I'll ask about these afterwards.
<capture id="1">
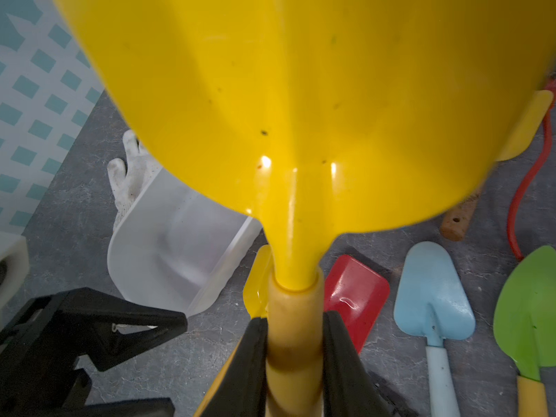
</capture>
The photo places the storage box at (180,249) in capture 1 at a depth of 37.0 cm.
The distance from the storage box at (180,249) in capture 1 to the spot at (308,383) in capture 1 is 33.6 cm.
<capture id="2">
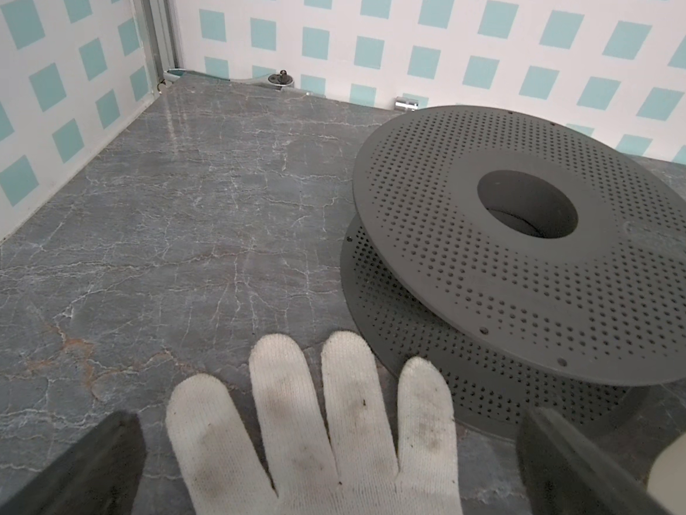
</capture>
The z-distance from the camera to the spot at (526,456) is 10.0 cm.
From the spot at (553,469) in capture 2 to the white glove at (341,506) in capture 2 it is 11.1 cm.
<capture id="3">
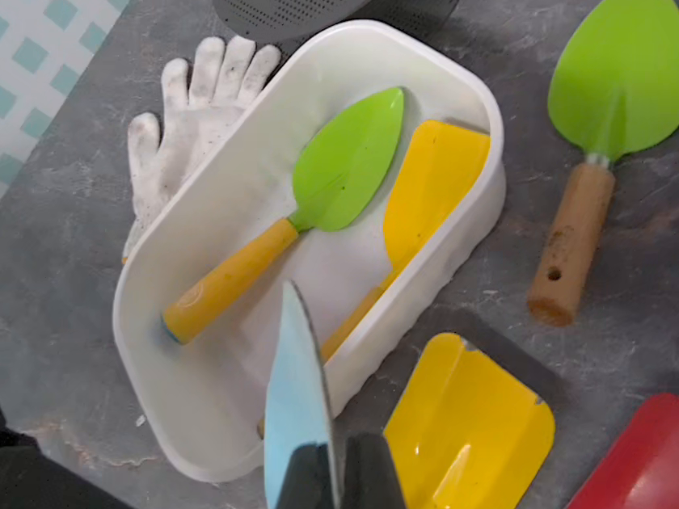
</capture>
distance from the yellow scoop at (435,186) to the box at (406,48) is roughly 7.8 cm
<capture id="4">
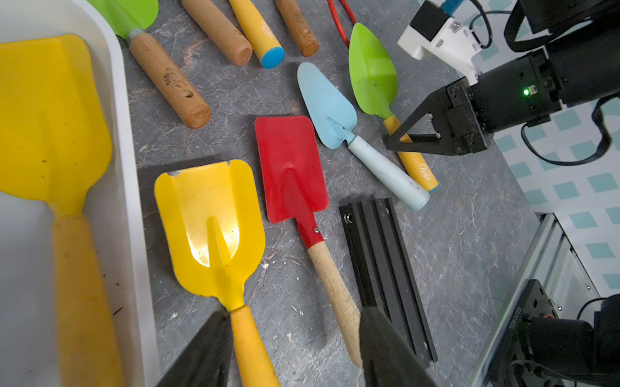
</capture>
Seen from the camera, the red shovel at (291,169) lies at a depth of 24.9 cm.
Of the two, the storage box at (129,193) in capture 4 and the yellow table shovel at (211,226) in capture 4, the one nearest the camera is the storage box.
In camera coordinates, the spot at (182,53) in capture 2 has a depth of 43.5 cm.
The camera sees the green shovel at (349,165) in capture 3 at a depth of 36.7 cm.
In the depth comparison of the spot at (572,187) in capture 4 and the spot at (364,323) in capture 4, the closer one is the spot at (364,323) in capture 4.
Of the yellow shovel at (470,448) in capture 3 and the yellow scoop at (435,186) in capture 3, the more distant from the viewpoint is the yellow scoop.
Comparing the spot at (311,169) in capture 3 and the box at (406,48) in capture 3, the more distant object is the spot at (311,169) in capture 3.
